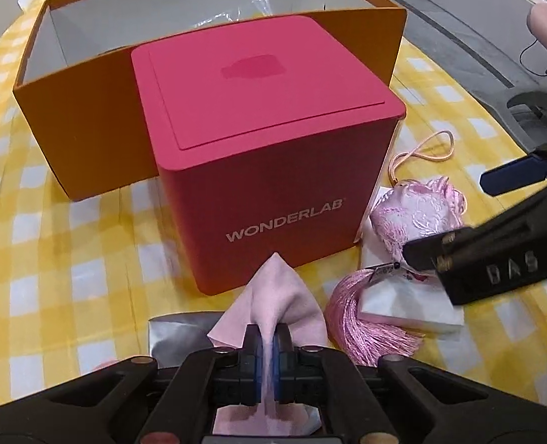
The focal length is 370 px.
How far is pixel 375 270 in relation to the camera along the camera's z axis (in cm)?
21.1

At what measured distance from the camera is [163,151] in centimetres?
14.4

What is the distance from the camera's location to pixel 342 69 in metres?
0.181

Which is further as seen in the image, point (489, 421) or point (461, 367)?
point (461, 367)

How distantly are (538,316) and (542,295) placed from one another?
20mm

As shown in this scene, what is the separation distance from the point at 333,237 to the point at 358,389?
15.7cm

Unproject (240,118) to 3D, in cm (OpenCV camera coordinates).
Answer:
(-1.4, -4.4, 15.4)

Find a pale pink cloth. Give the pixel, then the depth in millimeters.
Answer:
[280, 301], 150 millimeters

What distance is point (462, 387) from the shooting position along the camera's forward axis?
0.247ft

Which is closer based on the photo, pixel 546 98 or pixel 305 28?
pixel 305 28

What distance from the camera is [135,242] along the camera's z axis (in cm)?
25.2

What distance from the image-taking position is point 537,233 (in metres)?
0.104

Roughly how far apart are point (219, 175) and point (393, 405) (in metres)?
0.107

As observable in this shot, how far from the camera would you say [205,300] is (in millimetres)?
228

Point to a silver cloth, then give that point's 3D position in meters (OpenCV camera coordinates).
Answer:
(179,336), at (-0.049, 0.059, 0.185)

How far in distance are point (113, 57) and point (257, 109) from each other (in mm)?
108

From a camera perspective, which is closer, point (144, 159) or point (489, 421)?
point (489, 421)

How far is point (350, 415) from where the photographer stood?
0.067m

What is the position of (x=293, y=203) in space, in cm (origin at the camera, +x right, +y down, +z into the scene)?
(1.0, -0.9, 18.5)
